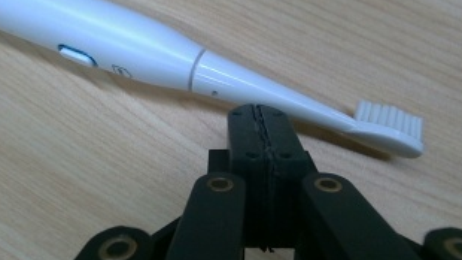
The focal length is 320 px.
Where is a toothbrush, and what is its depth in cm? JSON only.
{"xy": [103, 36], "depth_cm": 11.6}
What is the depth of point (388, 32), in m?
0.133
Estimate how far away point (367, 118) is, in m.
0.118
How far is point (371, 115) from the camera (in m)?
0.119
